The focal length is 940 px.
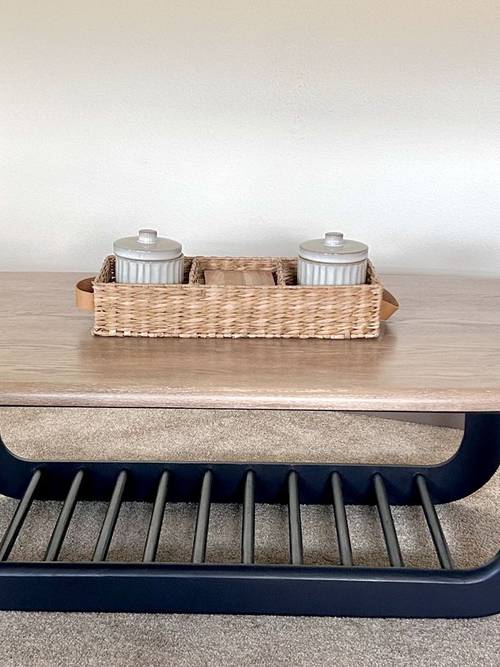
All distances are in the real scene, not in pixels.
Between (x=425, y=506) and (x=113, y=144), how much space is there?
127cm

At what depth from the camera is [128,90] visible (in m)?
2.36

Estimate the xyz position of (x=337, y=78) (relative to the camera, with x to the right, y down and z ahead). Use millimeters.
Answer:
(207, -601, 2231)

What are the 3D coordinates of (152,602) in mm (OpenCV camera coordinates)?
(-152, 417, 1441)

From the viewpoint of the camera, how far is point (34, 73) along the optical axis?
7.90 feet

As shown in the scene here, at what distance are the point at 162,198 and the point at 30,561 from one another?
116 cm

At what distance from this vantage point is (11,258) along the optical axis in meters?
2.57

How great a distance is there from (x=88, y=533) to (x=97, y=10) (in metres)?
1.32

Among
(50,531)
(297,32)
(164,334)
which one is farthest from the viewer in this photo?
(297,32)

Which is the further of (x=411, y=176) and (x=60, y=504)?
(x=411, y=176)

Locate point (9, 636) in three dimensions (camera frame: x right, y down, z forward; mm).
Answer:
(-366, 461, 1410)

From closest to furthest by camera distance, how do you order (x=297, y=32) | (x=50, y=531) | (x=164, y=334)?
(x=164, y=334), (x=50, y=531), (x=297, y=32)

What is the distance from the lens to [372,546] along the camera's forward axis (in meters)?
1.72

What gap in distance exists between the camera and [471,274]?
7.46 ft

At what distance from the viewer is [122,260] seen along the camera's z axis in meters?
1.38

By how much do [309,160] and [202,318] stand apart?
1.09 m

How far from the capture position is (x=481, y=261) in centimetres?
224

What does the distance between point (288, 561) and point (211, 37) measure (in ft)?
4.25

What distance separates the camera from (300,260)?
1424 mm

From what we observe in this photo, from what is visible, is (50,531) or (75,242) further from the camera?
(75,242)

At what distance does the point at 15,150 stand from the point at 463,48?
1166mm

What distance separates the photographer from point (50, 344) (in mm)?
1269

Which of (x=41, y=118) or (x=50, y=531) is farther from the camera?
(x=41, y=118)
